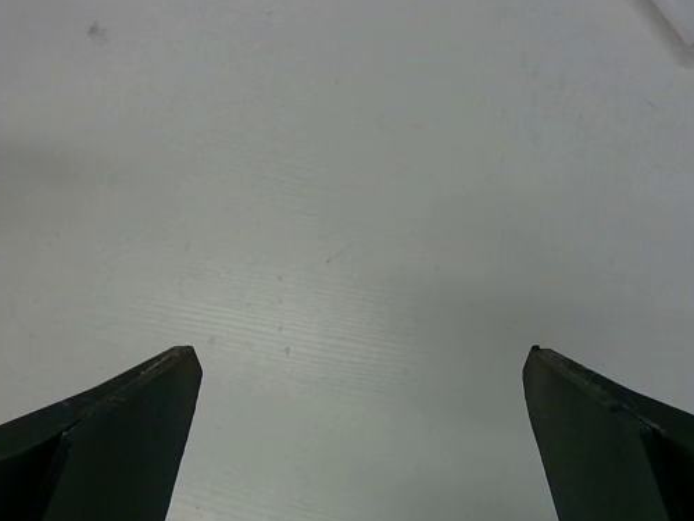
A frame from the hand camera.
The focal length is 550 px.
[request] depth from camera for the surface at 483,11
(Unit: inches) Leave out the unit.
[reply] 17.0
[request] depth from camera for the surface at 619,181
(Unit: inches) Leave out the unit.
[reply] 15.3
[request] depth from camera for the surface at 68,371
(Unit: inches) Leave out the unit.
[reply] 14.7
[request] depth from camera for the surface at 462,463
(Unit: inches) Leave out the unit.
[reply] 13.5
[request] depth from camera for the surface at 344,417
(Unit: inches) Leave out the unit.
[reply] 14.0
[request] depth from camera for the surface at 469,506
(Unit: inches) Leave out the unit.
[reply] 13.2
